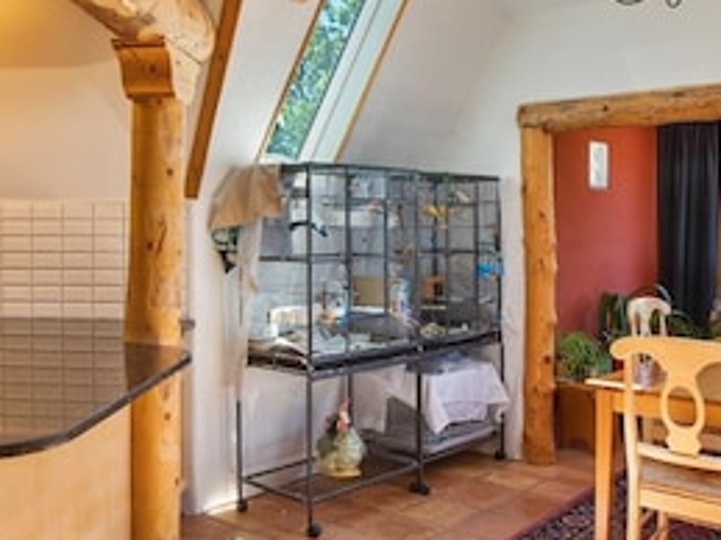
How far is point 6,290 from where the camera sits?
12.5ft

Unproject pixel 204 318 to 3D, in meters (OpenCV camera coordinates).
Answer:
(-0.75, 0.23, 3.81)

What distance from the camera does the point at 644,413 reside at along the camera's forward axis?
302 centimetres

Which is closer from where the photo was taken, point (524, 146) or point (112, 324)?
point (112, 324)

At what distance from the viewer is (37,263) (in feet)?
12.4

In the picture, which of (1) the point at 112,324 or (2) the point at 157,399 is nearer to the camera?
(2) the point at 157,399

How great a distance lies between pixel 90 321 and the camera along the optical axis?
3696 millimetres

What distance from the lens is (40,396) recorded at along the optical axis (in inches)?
81.3

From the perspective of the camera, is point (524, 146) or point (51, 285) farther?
point (524, 146)

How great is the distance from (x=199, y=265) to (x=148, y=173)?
765mm

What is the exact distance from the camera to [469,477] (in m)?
4.46

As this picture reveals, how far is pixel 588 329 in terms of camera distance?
5.68 metres

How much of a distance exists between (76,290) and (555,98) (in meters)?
2.76

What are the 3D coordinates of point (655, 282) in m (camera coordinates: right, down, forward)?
(2.28, 0.08, 6.59)

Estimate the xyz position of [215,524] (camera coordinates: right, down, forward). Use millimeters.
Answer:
(-663, 1137, 3653)

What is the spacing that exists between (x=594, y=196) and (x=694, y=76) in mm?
1602

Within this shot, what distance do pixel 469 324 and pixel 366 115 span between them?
1.34 m

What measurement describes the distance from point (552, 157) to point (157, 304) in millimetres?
2733

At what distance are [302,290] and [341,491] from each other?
97cm

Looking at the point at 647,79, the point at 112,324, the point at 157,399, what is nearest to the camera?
the point at 157,399

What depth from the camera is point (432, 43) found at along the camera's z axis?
4439 millimetres

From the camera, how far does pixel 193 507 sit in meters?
3.78

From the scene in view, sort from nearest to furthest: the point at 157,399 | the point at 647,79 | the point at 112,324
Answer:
the point at 157,399 < the point at 112,324 < the point at 647,79
